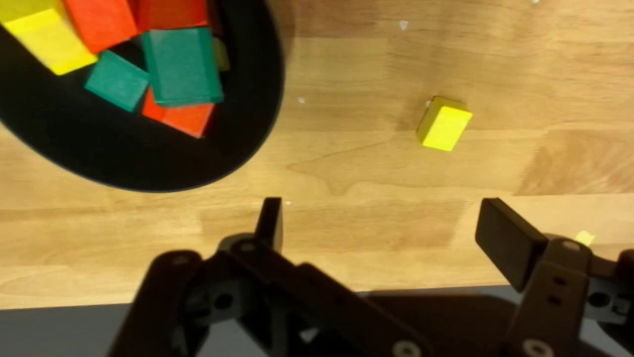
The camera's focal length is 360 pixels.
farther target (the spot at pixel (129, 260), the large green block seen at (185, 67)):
the spot at pixel (129, 260)
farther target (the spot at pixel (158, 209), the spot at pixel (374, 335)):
the spot at pixel (158, 209)
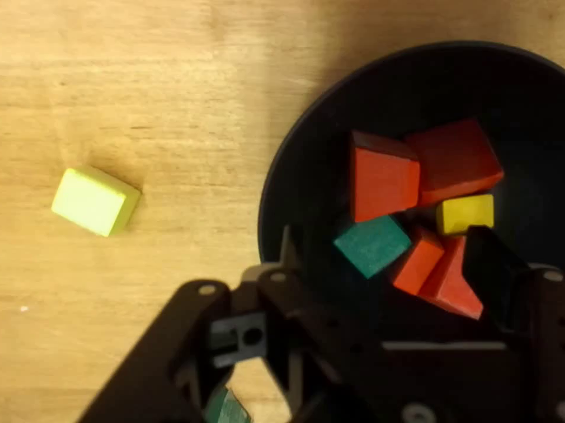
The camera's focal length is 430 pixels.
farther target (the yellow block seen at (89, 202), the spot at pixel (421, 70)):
the yellow block seen at (89, 202)
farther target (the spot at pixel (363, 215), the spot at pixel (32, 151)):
the spot at pixel (32, 151)
